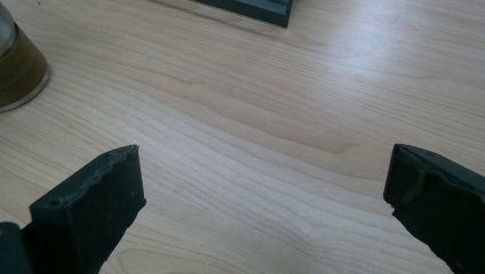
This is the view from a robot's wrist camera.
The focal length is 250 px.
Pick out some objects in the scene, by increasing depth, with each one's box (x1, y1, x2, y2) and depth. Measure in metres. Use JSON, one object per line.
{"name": "black plastic object", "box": [0, 145, 146, 274], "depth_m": 0.067}
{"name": "black plastic object", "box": [384, 144, 485, 274], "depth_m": 0.076}
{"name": "brown cup", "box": [0, 24, 49, 112], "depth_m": 0.182}

